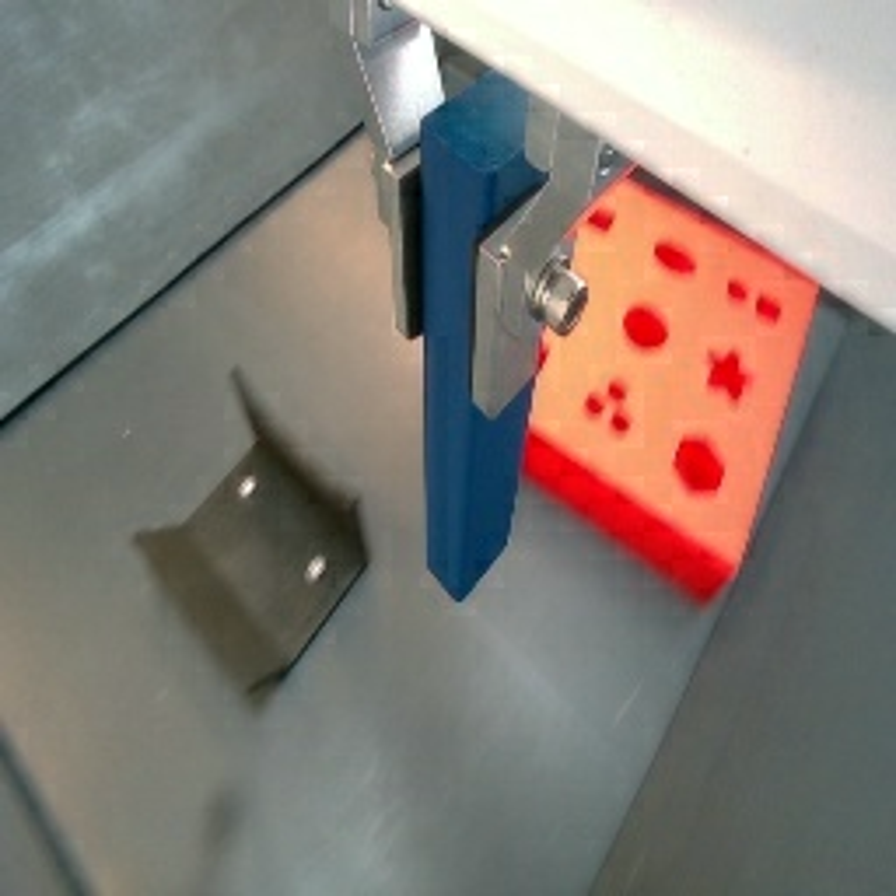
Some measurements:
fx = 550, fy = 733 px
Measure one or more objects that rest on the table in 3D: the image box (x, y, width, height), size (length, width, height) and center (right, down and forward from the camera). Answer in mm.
- black metal bracket: [136, 371, 232, 322]; [120, 104, 50]; [-133, 51, 373] mm

